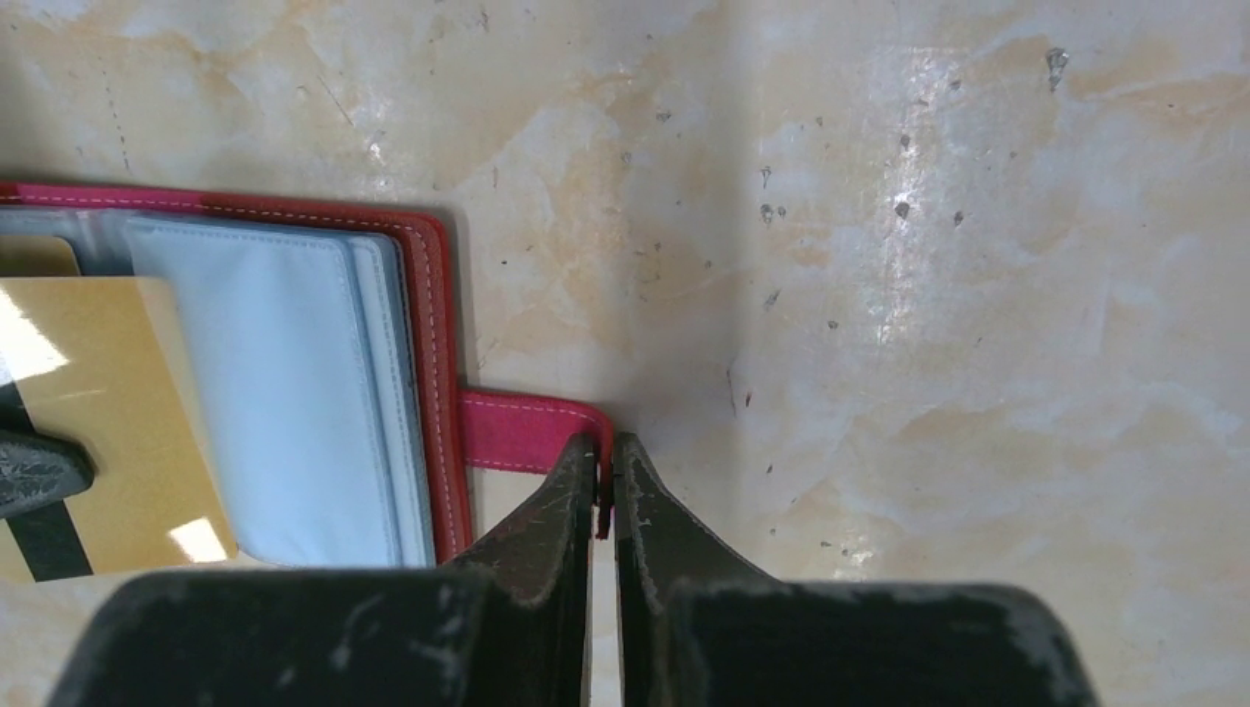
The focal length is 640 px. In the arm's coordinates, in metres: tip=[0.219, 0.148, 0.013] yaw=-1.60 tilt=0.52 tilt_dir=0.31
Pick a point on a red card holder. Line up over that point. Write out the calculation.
Red card holder: at (497, 430)
Where the gripper would land: (610, 441)
Offset right in the picture: about -0.027 m
Offset up in the picture: about 0.002 m
Picture right, in the arm's axes = (cos(yaw), sin(yaw)) = (cos(-1.60), sin(-1.60)) = (-0.029, -1.000)
Picture up, in the arm's axes = (-sin(yaw), cos(yaw)) = (1.000, -0.029)
Move = offset right * picture right + offset up * picture up = -0.027 * (-0.029, -1.000) + 0.002 * (1.000, -0.029) = (0.003, 0.027) m
New position = tip + move = (0.219, 0.148) + (0.003, 0.027) = (0.222, 0.175) m
Distance to move = sqrt(0.003^2 + 0.027^2) = 0.027 m
Lined up before moving (within 0.02 m)? 0.027 >= 0.02, so no
